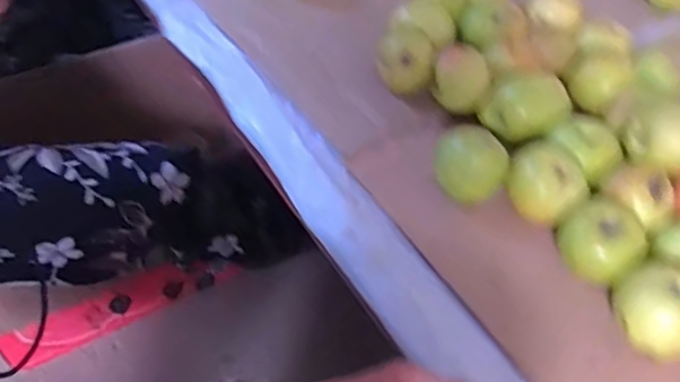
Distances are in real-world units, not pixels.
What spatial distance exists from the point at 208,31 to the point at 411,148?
10.49 inches

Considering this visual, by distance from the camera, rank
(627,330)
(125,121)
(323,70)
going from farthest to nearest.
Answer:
1. (125,121)
2. (323,70)
3. (627,330)

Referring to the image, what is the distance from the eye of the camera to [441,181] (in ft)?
1.743

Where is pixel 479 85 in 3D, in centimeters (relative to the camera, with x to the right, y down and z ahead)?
(12.7, -9.6, 59.1)

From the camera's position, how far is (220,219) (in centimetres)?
71.7

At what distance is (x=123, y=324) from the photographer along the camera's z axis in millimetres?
894

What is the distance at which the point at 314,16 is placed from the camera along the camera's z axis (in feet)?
2.358

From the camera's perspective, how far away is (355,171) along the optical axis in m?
0.565

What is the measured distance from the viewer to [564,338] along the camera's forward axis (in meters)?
0.473

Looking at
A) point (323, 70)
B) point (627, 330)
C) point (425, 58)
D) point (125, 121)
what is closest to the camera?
point (627, 330)

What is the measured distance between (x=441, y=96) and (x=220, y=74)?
21.8 cm

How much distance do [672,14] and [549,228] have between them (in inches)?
16.59

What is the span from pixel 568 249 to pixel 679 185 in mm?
113

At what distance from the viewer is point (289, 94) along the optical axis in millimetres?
622

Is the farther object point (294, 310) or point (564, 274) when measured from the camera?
point (294, 310)

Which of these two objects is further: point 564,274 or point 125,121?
point 125,121

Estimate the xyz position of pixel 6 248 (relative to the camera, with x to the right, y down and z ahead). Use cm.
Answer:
(-30.3, 5.2, 59.0)

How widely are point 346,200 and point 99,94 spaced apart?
0.509 meters

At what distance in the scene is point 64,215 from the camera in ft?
1.993

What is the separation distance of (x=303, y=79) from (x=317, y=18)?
0.111m

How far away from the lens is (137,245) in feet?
2.169

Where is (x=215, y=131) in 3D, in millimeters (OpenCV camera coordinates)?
(-185, -88, 962)
